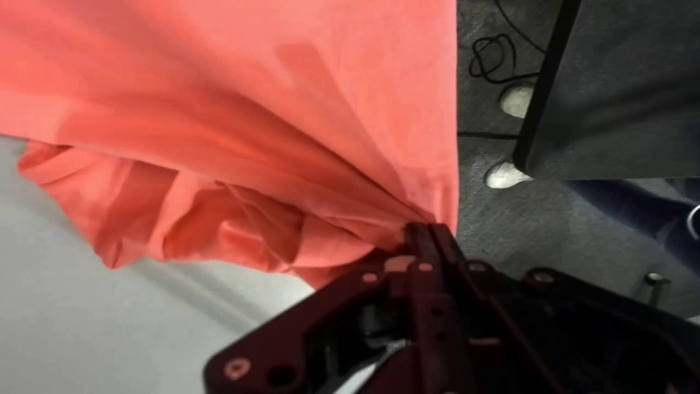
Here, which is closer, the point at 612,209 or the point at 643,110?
the point at 643,110

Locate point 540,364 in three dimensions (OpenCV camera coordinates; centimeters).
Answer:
(3.7, 3.3, 7.9)

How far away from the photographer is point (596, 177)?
0.314 m

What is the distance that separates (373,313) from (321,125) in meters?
0.086

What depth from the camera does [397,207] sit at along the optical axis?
181 millimetres

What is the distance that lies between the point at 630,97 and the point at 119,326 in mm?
404

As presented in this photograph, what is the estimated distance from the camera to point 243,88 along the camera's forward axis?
0.166m

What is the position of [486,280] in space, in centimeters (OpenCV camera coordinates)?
(4.0, 2.4, 12.0)

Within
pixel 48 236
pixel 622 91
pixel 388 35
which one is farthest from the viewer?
pixel 622 91

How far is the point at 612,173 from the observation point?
0.318 m

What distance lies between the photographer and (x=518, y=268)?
1.471 meters

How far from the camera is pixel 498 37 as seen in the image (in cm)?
102.1

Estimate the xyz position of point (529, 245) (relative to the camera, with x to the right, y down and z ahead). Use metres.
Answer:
(0.632, 0.167, 1.429)

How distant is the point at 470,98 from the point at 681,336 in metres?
1.050

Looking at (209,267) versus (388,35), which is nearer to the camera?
(388,35)

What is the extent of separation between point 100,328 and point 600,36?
39.2 centimetres

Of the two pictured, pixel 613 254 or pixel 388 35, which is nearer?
pixel 388 35

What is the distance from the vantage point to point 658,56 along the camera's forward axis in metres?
0.280

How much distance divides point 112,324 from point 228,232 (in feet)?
0.516

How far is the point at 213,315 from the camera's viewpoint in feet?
1.032

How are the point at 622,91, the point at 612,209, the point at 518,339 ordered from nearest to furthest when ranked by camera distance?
the point at 518,339, the point at 622,91, the point at 612,209

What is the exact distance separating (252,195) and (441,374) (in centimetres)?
13.7

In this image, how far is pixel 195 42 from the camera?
0.161m
